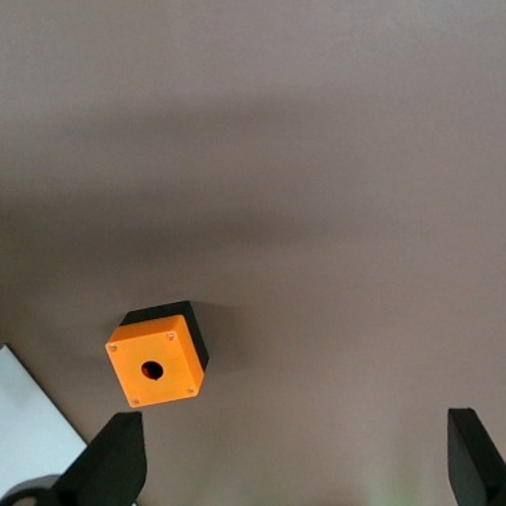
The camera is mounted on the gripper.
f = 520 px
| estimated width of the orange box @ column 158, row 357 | 0.09 metres |
